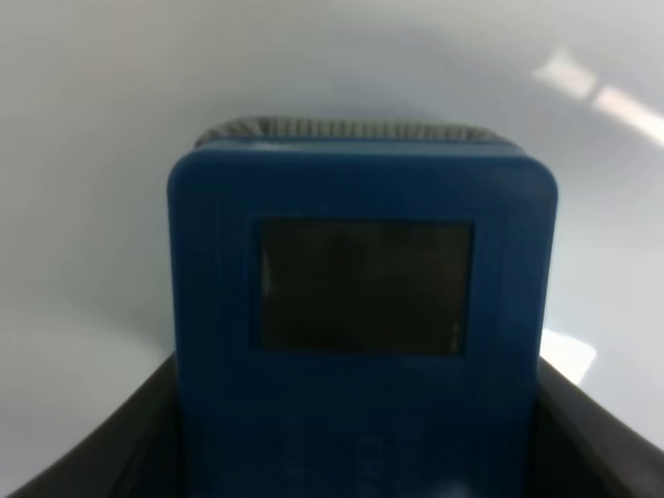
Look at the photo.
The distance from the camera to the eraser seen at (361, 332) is 9 cm.
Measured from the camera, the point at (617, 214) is 12 cm away.
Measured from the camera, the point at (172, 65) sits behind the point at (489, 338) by 2 cm.
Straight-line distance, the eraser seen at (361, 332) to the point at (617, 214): 6 cm.
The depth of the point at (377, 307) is 9 cm.
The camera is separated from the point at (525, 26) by 11 cm.
